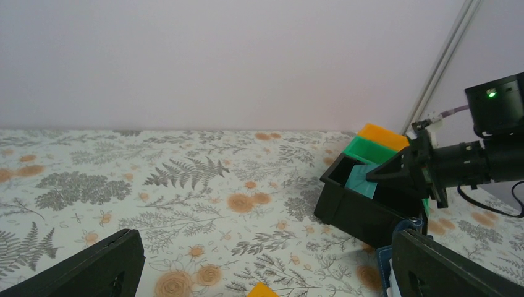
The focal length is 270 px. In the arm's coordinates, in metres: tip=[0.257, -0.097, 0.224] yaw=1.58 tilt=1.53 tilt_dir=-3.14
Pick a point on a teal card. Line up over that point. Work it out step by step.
Teal card: at (357, 184)
Where the gripper would land: below the picture
Gap right in the picture ≈ 0.177 m
Gap up in the picture ≈ 0.287 m
Picture right, in the arm's axes = (cos(yaw), sin(yaw)) = (cos(1.58), sin(1.58)) = (-0.009, 1.000)
Picture up, in the arm's axes = (-sin(yaw), cos(yaw)) = (-1.000, -0.009)
Move = gap right * picture right + gap up * picture up = 0.177 * (-0.009, 1.000) + 0.287 * (-1.000, -0.009) = (-0.289, 0.174) m
New position = tip + move = (0.257, -0.097) + (-0.289, 0.174) = (-0.032, 0.077) m
Distance to move = sqrt((-0.289)^2 + 0.174^2) = 0.337 m
Already lined up (within 0.02 m)? 0.337 >= 0.02, so no
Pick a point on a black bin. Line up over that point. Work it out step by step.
Black bin: at (366, 216)
Where the gripper would land: below the picture
Gap right in the picture ≈ 0.186 m
Gap up in the picture ≈ 0.241 m
Picture right, in the arm's axes = (cos(yaw), sin(yaw)) = (cos(1.58), sin(1.58)) = (-0.009, 1.000)
Picture up, in the arm's axes = (-sin(yaw), cos(yaw)) = (-1.000, -0.009)
Move = gap right * picture right + gap up * picture up = 0.186 * (-0.009, 1.000) + 0.241 * (-1.000, -0.009) = (-0.243, 0.184) m
New position = tip + move = (0.257, -0.097) + (-0.243, 0.184) = (0.014, 0.087) m
Distance to move = sqrt((-0.243)^2 + 0.184^2) = 0.305 m
Already lined up (within 0.02 m)? 0.305 >= 0.02, so no
